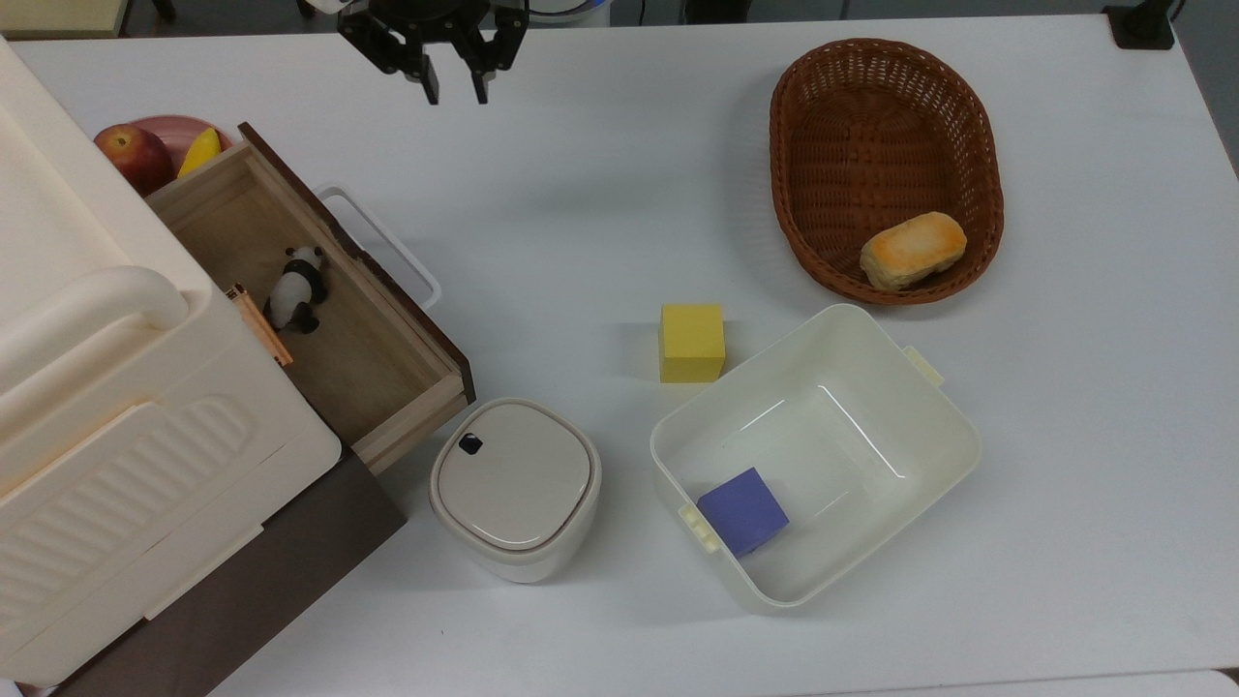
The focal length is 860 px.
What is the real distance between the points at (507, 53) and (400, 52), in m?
0.084
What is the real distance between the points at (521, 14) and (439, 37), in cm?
6.3
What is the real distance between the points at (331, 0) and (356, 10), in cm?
12.0
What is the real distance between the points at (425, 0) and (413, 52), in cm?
8.2
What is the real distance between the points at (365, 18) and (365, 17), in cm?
0.1
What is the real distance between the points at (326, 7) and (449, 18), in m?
0.119
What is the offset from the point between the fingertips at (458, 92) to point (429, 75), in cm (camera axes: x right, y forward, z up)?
-1.8, -2.3, 0.7
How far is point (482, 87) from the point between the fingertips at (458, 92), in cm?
3.3
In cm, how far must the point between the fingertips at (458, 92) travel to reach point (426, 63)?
3.9
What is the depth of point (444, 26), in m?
0.597
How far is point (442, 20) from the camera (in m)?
0.596
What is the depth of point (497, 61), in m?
0.645
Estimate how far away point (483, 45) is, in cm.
65.3
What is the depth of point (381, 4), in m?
0.560
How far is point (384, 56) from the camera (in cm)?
63.8
